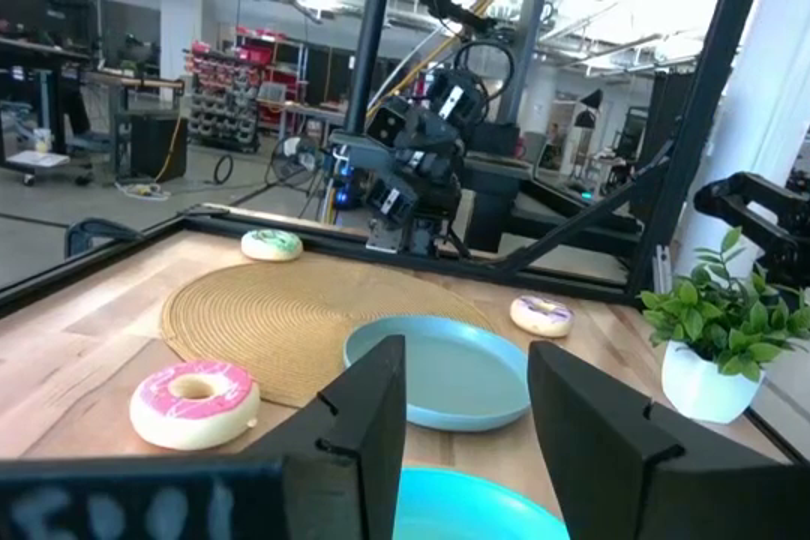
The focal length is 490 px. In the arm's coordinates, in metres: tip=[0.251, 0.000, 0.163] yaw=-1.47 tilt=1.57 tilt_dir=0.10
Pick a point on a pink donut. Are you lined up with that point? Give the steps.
Pink donut: pixel (194, 402)
Where the gripper would land, going straight down: below the image
Error right in the image ≈ -0.149 m
Error up in the image ≈ 0.196 m
Image right, in the arm's axes = (cos(yaw), sin(yaw)) = (cos(-1.47), sin(-1.47)) = (0.101, -0.995)
Image up, in the arm's axes = (-sin(yaw), cos(yaw)) = (0.995, 0.101)
Move = error right × image right + error up × image up = -0.149 × (0.101, -0.995) + 0.196 × (0.995, 0.101) = (0.180, 0.168) m
Goal = tip + move = (0.251, 0.000) + (0.180, 0.168) = (0.431, 0.168) m
Distance to move = √(0.180² + 0.168²) = 0.246 m
Lined up (within 0.02 m)? 0.246 ≥ 0.02, so no
